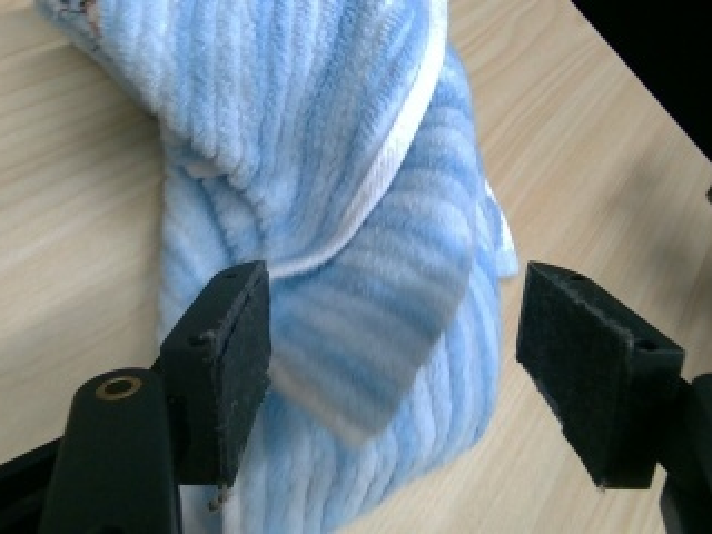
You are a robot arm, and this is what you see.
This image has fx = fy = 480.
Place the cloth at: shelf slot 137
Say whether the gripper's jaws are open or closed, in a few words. Open, with a gap between them
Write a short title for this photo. Gripper Over a Striped Blue Cloth
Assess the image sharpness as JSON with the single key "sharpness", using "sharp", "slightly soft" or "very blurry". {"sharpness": "slightly soft"}
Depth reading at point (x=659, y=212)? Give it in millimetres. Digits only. 296
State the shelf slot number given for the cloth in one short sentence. The cloth should go in shelf slot 137.
